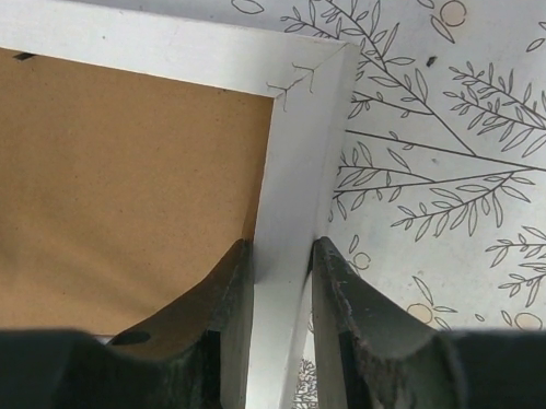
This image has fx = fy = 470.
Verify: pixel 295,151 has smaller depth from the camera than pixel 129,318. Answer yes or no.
yes
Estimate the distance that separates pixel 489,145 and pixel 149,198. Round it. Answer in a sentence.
It comes to 0.11m.
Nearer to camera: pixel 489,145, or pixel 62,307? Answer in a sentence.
Pixel 489,145 is closer to the camera.
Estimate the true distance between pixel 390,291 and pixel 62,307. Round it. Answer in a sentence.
I'd say 0.12m.
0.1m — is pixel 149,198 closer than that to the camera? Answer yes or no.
no
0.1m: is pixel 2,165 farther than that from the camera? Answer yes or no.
yes
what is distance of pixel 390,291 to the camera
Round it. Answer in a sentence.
Pixel 390,291 sits about 0.16m away.
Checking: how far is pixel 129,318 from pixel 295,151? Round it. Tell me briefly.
Straight line: 0.09m.
